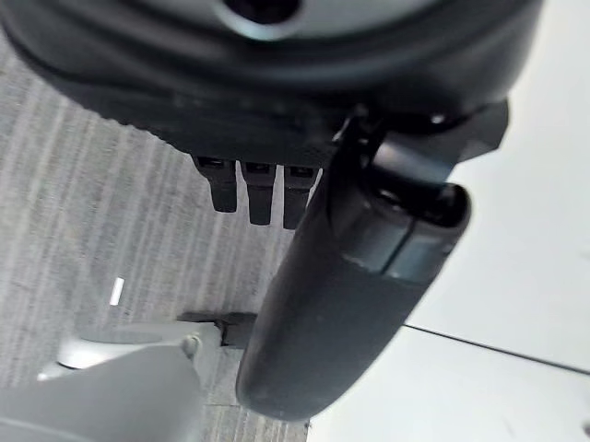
Can you tell me which is farther away, the surface at (x=103, y=410) or the surface at (x=63, y=182)?
=> the surface at (x=63, y=182)
From the camera's point of view, which is nearer: the surface at (x=9, y=53) or the surface at (x=81, y=372)?
=> the surface at (x=81, y=372)
When you look at this picture and think about how far things are from the camera, which would you say is nearer, the surface at (x=11, y=366) or the surface at (x=259, y=326)?
=> the surface at (x=259, y=326)
Is the surface at (x=62, y=297) nearer than 10 in to the camera or not? True or false?
=> false
Estimate how far the surface at (x=63, y=182) lies from the surface at (x=103, y=410) in the physical scene.
=> 23.0 in
